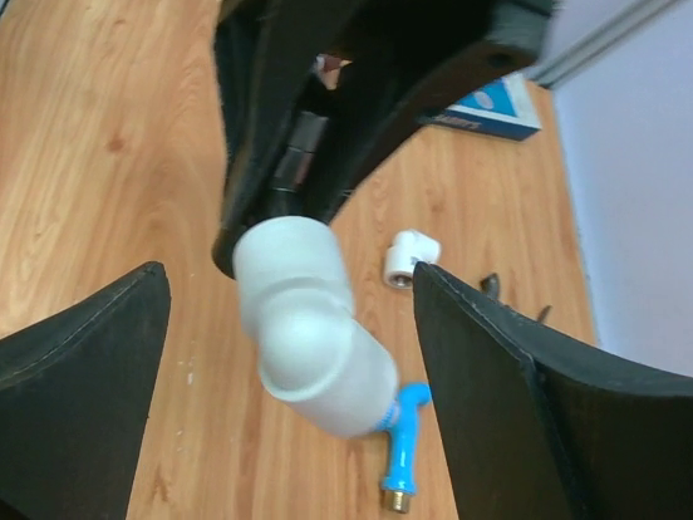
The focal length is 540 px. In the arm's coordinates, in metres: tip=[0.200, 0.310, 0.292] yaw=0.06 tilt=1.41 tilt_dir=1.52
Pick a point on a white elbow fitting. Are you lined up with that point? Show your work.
White elbow fitting: at (329, 369)
Going straight down, the gripper lands at: (251, 296)
Error right in the image ~ 0.019 m
Error up in the image ~ -0.022 m
Image right, in the arm's axes = (cos(yaw), sin(yaw)) = (cos(0.06), sin(0.06)) = (0.998, 0.060)
Image up, in the arm's axes = (-sin(yaw), cos(yaw)) = (-0.060, 0.998)
Move = error right * image right + error up * image up = 0.019 * (0.998, 0.060) + (-0.022) * (-0.060, 0.998) = (0.020, -0.021) m
Goal = tip + move = (0.200, 0.310) + (0.020, -0.021) = (0.220, 0.289) m
Distance to move = sqrt(0.020**2 + (-0.021)**2) = 0.029 m
Lined up (within 0.02 m)? 0.029 >= 0.02, so no
